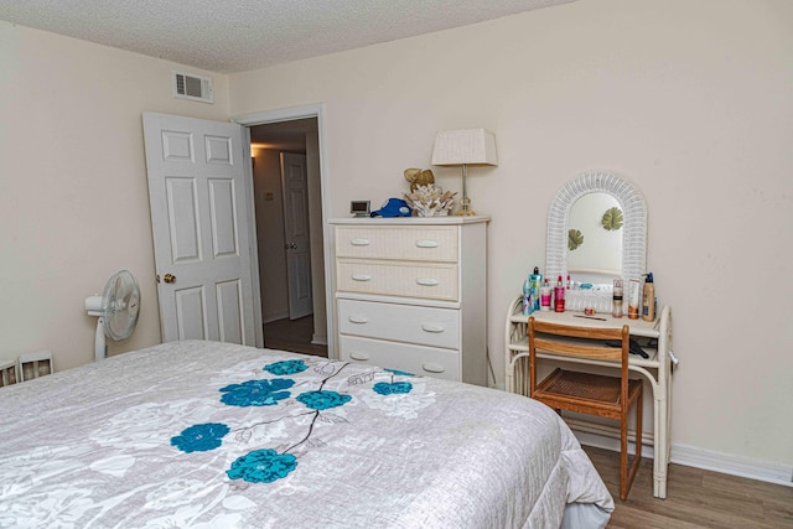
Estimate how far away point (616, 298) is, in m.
2.645
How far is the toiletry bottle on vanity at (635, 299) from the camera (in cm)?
261.1
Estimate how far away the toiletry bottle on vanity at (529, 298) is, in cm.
281.1
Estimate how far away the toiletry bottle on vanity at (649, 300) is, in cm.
254.7
